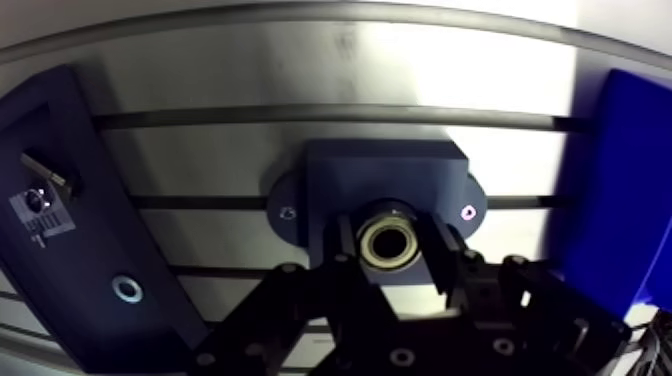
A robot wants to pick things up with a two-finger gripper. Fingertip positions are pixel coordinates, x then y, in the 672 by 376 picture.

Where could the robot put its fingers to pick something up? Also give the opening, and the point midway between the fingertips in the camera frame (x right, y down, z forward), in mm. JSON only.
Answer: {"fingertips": [[8, 170], [79, 220]], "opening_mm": 62, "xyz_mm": [-176, 2, 195]}

